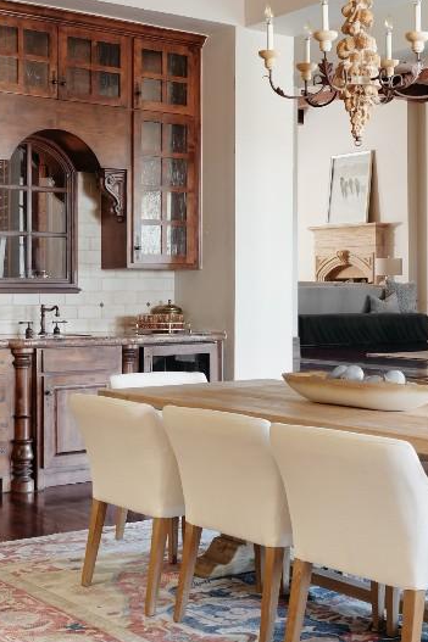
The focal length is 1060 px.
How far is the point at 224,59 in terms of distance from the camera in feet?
22.1

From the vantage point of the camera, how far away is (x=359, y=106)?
4279 millimetres

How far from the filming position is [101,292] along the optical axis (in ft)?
22.8

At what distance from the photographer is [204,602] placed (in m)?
3.84

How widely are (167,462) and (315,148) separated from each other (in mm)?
13646

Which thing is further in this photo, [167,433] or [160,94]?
[160,94]

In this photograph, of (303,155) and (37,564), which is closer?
(37,564)

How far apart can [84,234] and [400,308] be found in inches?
276

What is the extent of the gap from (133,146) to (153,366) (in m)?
1.38

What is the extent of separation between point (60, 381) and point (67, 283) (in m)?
0.89

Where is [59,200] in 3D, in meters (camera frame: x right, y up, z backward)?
(-0.99, 0.77, -6.73)

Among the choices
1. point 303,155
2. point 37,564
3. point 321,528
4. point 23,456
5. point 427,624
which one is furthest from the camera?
point 303,155

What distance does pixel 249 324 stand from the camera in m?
6.84

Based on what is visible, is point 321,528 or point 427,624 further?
point 427,624

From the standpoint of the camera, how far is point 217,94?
6.82 m

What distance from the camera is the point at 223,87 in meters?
6.77

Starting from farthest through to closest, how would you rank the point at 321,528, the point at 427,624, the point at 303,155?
the point at 303,155 → the point at 427,624 → the point at 321,528

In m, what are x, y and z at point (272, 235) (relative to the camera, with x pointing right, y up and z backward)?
(0.38, 0.56, -6.91)

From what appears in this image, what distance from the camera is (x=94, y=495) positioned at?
13.3 ft

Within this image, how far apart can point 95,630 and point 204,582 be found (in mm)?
677

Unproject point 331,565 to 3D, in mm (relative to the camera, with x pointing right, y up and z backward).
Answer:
(324, -679, -2987)

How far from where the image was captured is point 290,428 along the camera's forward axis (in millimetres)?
2940

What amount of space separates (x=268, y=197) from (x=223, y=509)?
12.4ft
